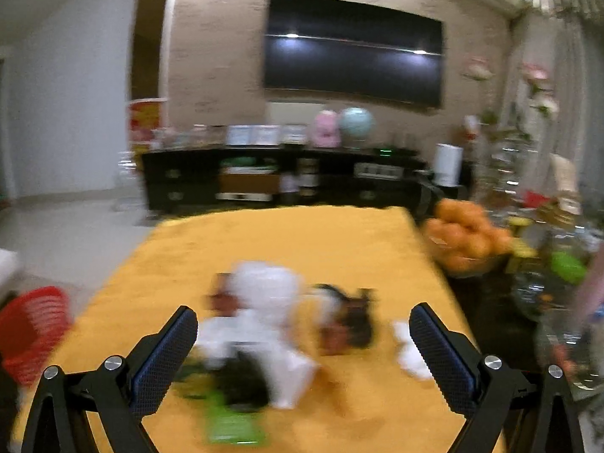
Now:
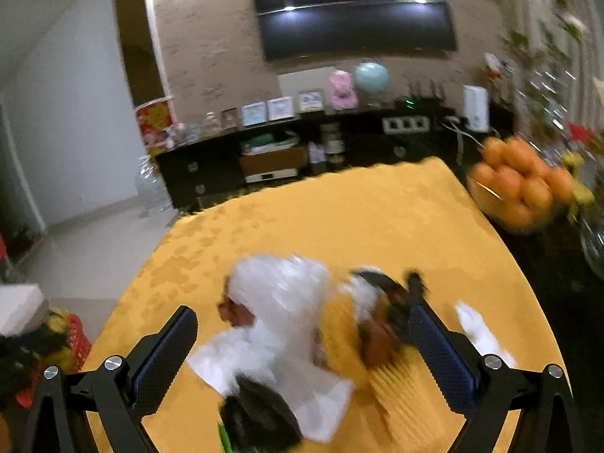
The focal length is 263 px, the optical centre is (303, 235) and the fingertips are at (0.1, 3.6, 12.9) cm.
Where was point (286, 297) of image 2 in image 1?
[271, 295]
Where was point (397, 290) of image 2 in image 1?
[355, 303]
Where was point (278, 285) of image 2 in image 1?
[264, 285]
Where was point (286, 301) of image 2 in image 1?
[271, 298]
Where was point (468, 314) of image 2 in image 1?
[407, 328]
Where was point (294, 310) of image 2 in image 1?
[276, 306]
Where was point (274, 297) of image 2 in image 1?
[262, 293]
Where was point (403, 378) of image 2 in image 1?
[353, 368]
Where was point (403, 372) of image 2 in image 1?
[354, 364]
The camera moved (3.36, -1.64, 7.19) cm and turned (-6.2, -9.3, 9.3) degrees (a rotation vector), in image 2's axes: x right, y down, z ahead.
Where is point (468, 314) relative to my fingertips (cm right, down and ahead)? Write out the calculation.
Same point in image 1: (407, 328)
Lens distortion: too large to triangulate
Estimated depth ≈ 20.3 cm
Right of the camera ≈ 15.5 cm
Down from the camera ≈ 7.4 cm
From the fingertips = (right, down, depth) - fingertips = (15.5, 7.4, 20.3) - (0.1, 3.6, 12.9) = (15.4, 3.8, 7.4) cm
Between the fingers? no
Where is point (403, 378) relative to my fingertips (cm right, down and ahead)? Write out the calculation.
Same point in image 1: (353, 368)
Lens distortion: too large to triangulate
Estimated depth ≈ 18.5 cm
Right of the camera ≈ 8.4 cm
Down from the camera ≈ 11.9 cm
From the fingertips = (right, down, depth) - fingertips = (8.4, 11.9, 18.5) - (0.1, 3.6, 12.9) = (8.3, 8.3, 5.6) cm
Between the fingers? no
